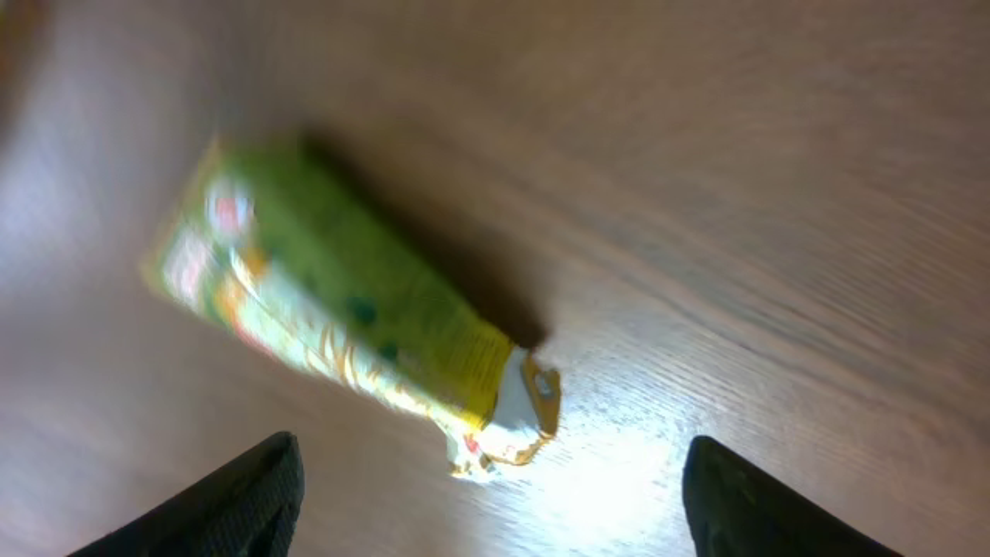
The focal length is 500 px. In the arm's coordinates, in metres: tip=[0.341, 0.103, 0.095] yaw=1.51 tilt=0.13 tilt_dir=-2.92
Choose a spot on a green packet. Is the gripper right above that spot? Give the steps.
Green packet: at (280, 257)
Spot straight below the gripper: (502, 288)
Offset right in the image ≈ -0.066 m
Offset up in the image ≈ 0.021 m
Image right, in the arm's axes = (cos(yaw), sin(yaw)) = (cos(1.51), sin(1.51)) = (0.061, 0.998)
Image up, in the arm's axes = (-sin(yaw), cos(yaw)) = (-0.998, 0.061)
Move = offset right · image right + offset up · image up = -0.066 · (0.061, 0.998) + 0.021 · (-0.998, 0.061) = (-0.025, -0.065) m
Target = tip + move = (0.341, 0.103) + (-0.025, -0.065) = (0.316, 0.038) m
Length of the move = √((-0.025)² + (-0.065)²) = 0.070 m
Lined up (within 0.02 m)? 0.070 ≥ 0.02, so no
